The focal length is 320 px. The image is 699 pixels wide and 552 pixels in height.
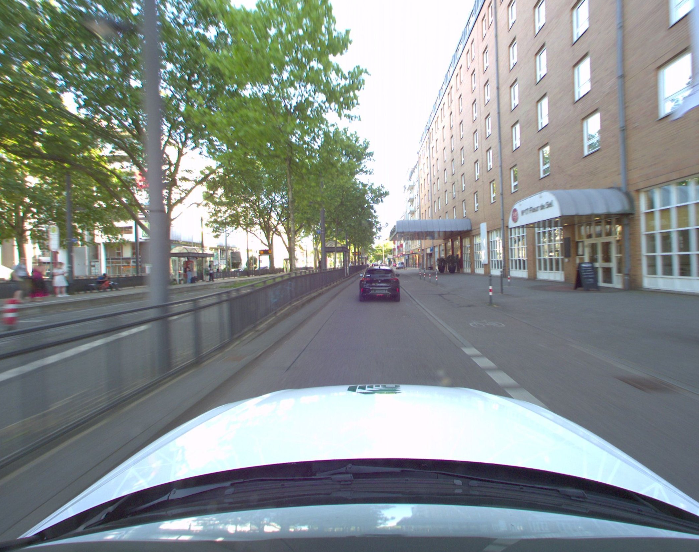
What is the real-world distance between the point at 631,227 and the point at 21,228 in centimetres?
4853

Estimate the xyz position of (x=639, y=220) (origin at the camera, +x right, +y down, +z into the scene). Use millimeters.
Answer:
(10882, -2057, 11333)

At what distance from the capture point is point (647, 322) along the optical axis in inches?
256

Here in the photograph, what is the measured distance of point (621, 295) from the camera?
10.4 m

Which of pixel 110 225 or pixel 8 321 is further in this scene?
pixel 110 225

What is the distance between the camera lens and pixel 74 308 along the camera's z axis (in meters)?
13.8

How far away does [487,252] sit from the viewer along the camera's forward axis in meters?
26.8

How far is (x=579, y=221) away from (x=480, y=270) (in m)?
14.8

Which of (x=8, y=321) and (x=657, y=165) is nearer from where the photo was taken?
(x=8, y=321)

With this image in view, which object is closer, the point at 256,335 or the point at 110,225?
the point at 256,335

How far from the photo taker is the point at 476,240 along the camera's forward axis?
30134 mm

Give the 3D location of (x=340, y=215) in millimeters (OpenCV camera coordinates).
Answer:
(-613, -4219, 22665)

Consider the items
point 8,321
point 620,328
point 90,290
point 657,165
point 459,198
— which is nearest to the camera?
point 620,328

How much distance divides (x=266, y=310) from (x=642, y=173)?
13.8 metres

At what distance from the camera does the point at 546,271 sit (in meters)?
18.2

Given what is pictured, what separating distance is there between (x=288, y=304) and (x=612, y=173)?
13.8 metres

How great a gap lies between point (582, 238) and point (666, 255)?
12.5ft

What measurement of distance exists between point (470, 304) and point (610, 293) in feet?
17.1

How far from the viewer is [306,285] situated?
11798mm

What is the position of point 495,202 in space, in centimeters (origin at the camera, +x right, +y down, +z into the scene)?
(1157, -572, 2455)

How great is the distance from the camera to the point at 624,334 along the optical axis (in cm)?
585

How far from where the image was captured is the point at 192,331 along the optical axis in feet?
15.2

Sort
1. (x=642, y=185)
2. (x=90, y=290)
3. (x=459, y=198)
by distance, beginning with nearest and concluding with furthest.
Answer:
(x=642, y=185) < (x=90, y=290) < (x=459, y=198)
